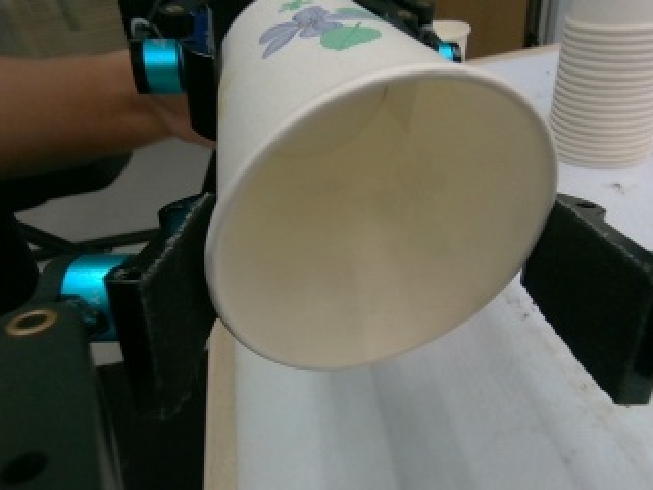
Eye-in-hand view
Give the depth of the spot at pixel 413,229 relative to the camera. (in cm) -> 12.7
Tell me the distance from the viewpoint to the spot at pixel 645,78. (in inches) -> 10.7
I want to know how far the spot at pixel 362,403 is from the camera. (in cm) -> 19.0
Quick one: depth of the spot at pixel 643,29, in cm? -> 25.4
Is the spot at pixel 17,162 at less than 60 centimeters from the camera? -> yes
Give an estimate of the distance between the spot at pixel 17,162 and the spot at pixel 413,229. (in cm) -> 30.8
